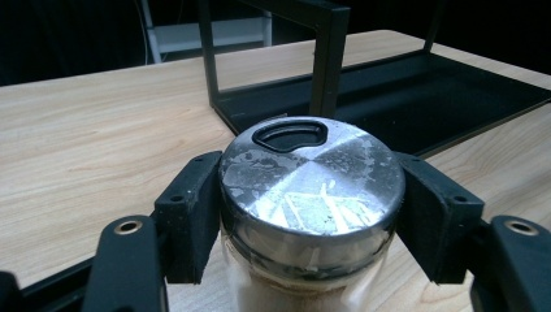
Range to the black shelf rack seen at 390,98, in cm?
31.4

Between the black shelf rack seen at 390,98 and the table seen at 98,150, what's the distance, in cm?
29.1

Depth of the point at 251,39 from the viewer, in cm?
205.5

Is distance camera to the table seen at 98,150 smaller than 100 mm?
no

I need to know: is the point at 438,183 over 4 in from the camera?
no

